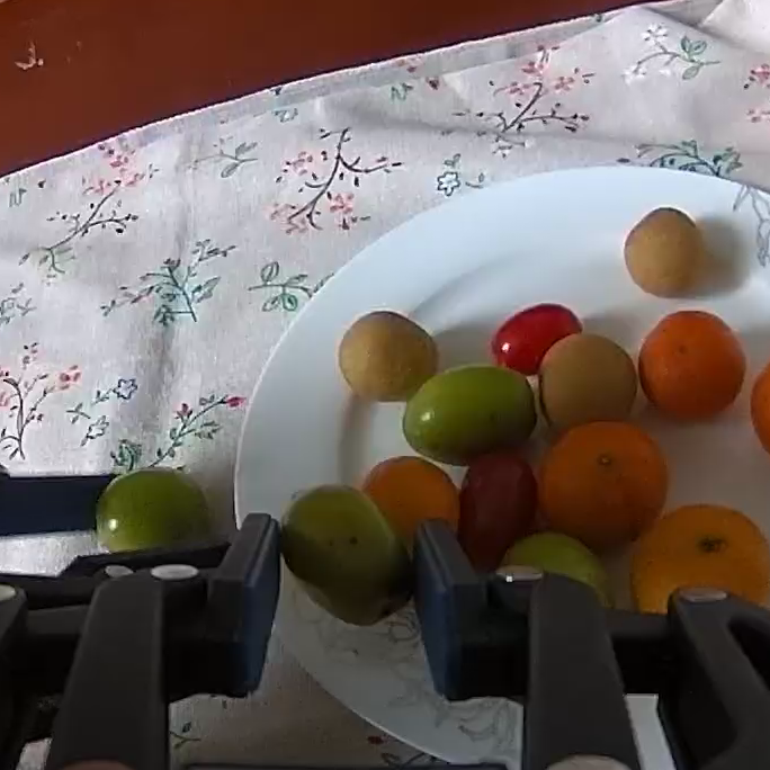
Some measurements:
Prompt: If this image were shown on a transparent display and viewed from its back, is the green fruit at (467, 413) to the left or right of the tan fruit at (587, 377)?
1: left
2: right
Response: 2

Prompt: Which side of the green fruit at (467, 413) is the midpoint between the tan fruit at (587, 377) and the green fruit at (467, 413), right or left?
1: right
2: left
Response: 1

